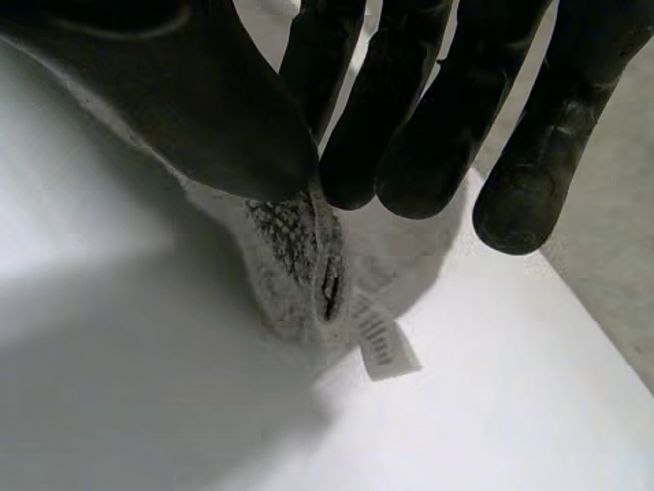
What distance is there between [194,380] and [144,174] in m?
0.093

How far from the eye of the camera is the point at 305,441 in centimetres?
20.5

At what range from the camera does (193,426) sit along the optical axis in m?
0.177

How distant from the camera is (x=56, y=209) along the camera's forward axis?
18.8cm

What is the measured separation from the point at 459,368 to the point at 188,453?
19.5 centimetres

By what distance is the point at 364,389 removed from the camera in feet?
0.813

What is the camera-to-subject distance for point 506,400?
33.7 centimetres

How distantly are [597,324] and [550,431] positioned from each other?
0.304m

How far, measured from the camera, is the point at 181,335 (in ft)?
0.632

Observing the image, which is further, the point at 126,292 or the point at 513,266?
the point at 513,266

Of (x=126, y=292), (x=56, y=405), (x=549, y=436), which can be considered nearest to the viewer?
(x=56, y=405)

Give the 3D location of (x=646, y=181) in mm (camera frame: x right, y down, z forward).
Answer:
(343, -69, 565)

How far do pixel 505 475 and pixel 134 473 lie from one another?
0.207 meters

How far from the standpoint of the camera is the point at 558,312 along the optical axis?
0.533m

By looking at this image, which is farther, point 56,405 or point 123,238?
point 123,238

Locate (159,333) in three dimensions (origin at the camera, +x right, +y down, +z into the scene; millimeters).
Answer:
(-58, 30, 187)

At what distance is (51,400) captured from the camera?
151 millimetres

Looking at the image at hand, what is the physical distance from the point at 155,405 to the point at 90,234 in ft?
0.214

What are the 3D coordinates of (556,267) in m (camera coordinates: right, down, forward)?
(0.270, 0.026, 0.624)

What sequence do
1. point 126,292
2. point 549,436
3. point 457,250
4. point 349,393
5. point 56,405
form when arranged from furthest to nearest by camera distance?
point 457,250 > point 549,436 > point 349,393 > point 126,292 > point 56,405

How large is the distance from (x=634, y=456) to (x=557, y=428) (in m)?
0.133

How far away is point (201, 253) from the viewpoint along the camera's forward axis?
223 millimetres

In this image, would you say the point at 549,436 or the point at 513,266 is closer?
the point at 549,436
